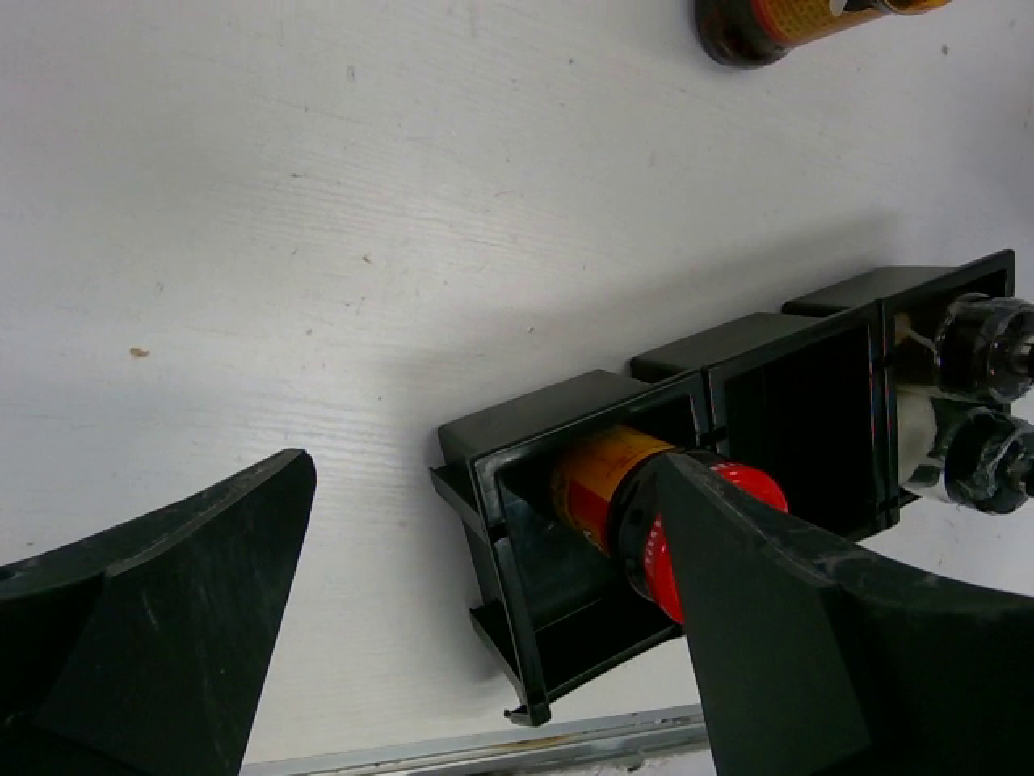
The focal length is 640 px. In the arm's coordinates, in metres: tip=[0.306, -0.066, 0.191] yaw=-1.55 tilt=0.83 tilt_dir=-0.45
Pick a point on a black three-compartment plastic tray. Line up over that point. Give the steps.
Black three-compartment plastic tray: pixel (784, 392)
Going straight down, the gripper lands at: (335, 376)
Gap right in the image ≈ 0.276 m
Gap up in the image ≈ -0.024 m
Image right, in the arm's axes = (cos(yaw), sin(yaw)) = (cos(-1.55), sin(-1.55)) = (0.021, -1.000)
Image up, in the arm's axes = (-sin(yaw), cos(yaw)) = (1.000, 0.021)
Move = gap right * image right + gap up * image up = 0.276 * (0.021, -1.000) + (-0.024) * (1.000, 0.021) = (-0.018, -0.277) m
Target = tip + move = (0.306, -0.066) + (-0.018, -0.277) = (0.288, -0.343) m
Length of the move = sqrt((-0.018)^2 + (-0.277)^2) = 0.278 m
Already lined up (within 0.02 m)? 0.278 >= 0.02, so no
